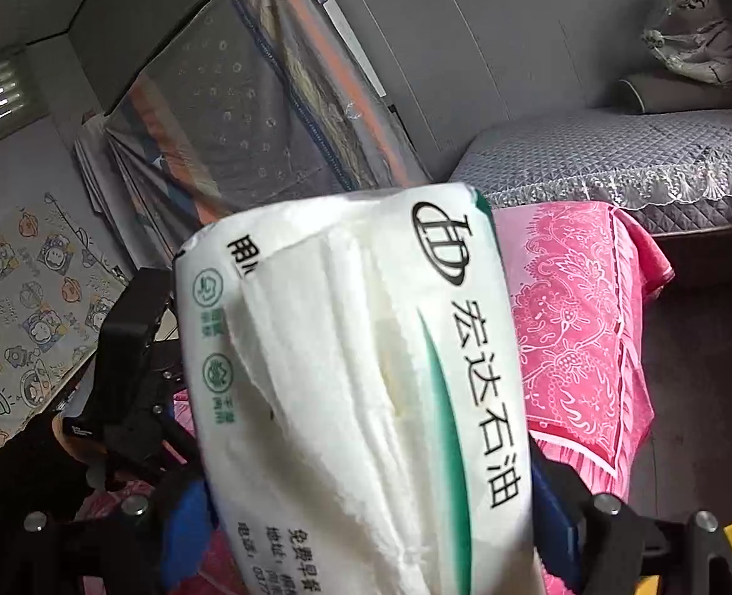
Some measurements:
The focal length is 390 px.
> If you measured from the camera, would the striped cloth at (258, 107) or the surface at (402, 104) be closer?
The striped cloth at (258, 107)
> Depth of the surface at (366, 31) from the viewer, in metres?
About 1.593 metres
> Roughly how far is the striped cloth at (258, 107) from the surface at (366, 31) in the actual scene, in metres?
About 0.691 metres
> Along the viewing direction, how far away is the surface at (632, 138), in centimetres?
About 94.1 centimetres
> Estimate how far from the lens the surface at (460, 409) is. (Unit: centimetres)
About 7.9 centimetres
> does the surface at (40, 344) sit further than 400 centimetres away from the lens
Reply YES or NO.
NO
